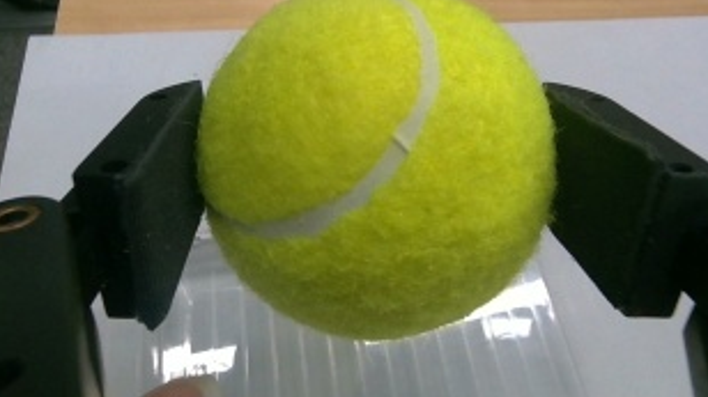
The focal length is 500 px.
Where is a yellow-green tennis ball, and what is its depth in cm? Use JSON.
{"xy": [375, 152], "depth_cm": 7.8}
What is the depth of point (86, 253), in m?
0.077
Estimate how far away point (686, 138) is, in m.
0.252
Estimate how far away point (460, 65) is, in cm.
8.2
